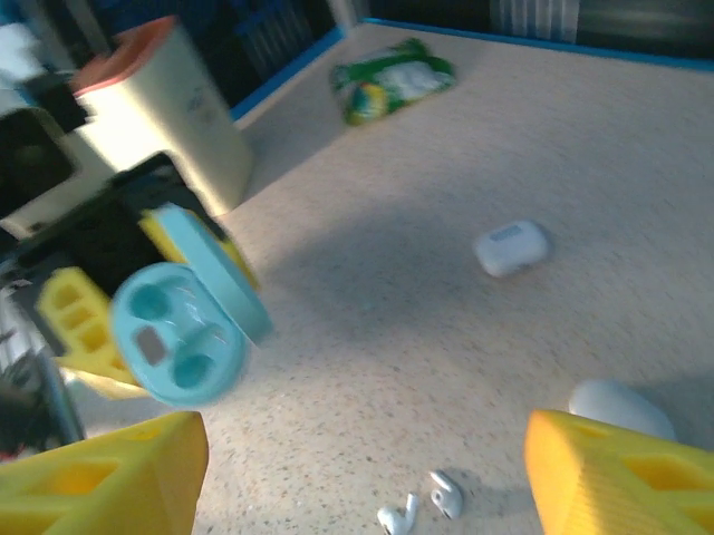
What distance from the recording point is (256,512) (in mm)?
333

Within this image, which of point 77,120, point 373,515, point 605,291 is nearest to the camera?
point 77,120

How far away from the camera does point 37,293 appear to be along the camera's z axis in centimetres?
17.5

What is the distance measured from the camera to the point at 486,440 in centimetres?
31.1

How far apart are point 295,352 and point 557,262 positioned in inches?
9.79

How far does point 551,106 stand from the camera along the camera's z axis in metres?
0.498

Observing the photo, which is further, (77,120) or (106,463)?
(77,120)

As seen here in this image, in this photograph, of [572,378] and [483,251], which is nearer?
[572,378]

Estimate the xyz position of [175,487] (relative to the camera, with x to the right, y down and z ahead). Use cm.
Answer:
(-3.4, 4.0, 8.0)

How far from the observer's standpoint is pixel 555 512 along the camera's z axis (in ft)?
0.265

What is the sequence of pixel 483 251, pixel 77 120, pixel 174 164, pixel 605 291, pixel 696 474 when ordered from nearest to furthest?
pixel 696 474
pixel 77 120
pixel 174 164
pixel 605 291
pixel 483 251

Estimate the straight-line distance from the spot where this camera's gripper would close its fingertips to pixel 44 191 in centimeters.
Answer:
16.4

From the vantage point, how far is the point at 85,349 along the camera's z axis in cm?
16.4

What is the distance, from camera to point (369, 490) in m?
0.316

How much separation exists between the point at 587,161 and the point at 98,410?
0.557m

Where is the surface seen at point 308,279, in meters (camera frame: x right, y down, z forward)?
(-0.053, 0.008, 0.461)

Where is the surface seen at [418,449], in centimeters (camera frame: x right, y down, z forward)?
(4.5, 13.2, 32.2)

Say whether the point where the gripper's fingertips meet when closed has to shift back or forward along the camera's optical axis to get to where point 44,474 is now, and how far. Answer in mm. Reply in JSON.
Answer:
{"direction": "back", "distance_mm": 25}

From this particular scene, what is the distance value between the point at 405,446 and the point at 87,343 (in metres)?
0.236

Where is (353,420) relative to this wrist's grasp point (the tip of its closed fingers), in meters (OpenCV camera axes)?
(-0.006, 0.086, 0.259)

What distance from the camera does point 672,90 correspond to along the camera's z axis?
17.77 inches

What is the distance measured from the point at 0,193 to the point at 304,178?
421 mm

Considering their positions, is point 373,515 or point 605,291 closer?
point 373,515

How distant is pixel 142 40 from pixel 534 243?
481 mm

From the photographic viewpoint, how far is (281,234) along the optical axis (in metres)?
0.517

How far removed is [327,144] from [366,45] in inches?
10.35

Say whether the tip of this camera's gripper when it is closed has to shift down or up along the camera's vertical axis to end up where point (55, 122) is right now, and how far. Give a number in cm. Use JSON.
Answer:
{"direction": "up", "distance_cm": 9.3}
